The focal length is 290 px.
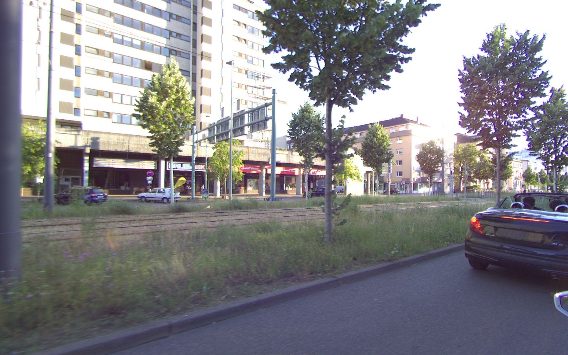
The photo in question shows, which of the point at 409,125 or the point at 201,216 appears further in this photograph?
the point at 409,125

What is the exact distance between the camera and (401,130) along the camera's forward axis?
73.0 meters

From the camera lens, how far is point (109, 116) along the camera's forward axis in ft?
135

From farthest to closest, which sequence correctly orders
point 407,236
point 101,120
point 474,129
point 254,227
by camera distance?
point 101,120 → point 474,129 → point 254,227 → point 407,236

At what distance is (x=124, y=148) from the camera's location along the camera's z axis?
30876mm

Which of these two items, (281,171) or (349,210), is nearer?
(349,210)

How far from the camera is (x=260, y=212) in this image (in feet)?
43.4

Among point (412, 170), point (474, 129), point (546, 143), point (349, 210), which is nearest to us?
point (349, 210)

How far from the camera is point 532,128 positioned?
19172 mm

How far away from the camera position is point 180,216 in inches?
436

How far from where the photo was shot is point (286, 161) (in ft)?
164

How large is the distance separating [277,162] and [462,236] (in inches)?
1856

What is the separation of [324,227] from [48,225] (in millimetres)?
8054

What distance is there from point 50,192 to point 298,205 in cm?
1201

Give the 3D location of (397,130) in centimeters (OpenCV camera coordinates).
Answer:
(2821, -1189, 7387)

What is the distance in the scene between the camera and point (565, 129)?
1766 centimetres

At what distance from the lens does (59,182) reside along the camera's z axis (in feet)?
117

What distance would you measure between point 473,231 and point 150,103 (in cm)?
1363

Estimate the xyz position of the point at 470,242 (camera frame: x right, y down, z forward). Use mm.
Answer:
(3004, 982, 4746)

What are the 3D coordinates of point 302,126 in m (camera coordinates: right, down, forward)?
(1.17, -3.68, 21.12)

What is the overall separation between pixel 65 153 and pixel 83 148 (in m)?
7.40

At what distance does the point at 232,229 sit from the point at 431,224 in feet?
16.6

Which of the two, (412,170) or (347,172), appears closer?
(347,172)
